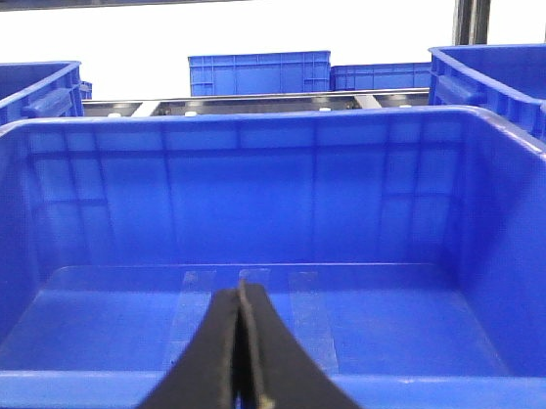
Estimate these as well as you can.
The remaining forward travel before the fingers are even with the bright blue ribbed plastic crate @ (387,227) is 33.3 centimeters.
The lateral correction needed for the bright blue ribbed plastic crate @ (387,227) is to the right.
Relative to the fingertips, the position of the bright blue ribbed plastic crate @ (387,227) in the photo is higher.
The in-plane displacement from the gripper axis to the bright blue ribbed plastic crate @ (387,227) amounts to 14.9 centimeters to the right and 12.8 centimeters down.
